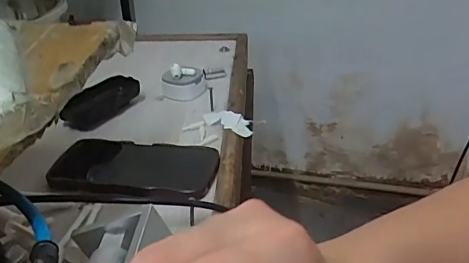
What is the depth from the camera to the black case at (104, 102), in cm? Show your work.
Edges: (65, 124), (137, 79)
Actual size across the line of sight ≈ 11.1 cm
Size in the image = √((137 - 65)² + (124 - 79)²) = 85 px
Focal length ≈ 470 px
Depth = focal length × actual size / size in the image = 470 × 11.1 / 85 = 61.4 cm
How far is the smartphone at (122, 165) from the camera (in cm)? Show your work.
Edges: (53, 164), (216, 175)
Actual size across the line of sight ≈ 17.0 cm
Size in the image = √((216 - 53)² + (175 - 164)²) = 163 px
Depth = focal length × actual size / size in the image = 470 × 17.0 / 163 = 49.0 cm
